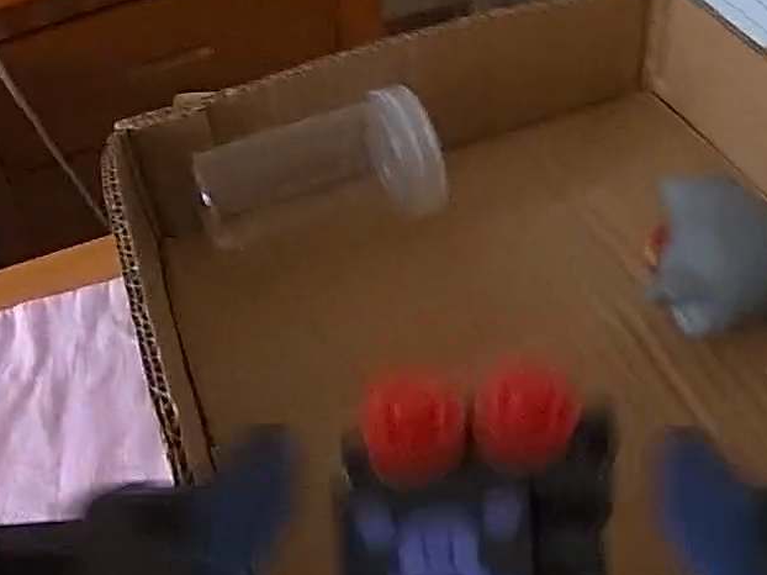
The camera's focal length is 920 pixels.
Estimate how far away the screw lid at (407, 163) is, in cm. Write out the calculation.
Actual span ~ 5.1 cm
Edges: (389, 88), (420, 217)
Apparent span = sqrt((420 - 389)**2 + (217 - 88)**2) = 133 px
Depth = focal length * actual span / apparent span = 920 * 5.1 / 133 = 35.3 cm
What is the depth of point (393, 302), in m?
0.341
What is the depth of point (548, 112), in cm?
41.8
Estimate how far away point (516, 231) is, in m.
0.367
